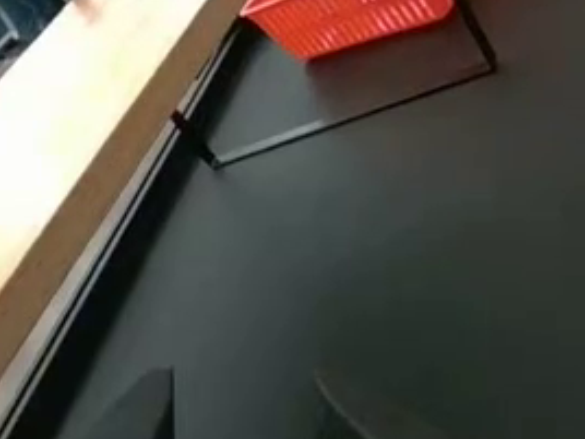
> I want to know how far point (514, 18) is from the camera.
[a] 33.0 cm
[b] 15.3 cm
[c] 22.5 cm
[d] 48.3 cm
[d]
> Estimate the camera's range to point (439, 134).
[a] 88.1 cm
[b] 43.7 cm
[b]
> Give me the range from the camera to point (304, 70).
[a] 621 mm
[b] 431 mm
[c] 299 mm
[a]
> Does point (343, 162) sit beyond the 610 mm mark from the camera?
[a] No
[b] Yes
[a]
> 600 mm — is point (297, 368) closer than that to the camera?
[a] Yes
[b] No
[a]
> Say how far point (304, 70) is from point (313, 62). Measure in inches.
0.4 in
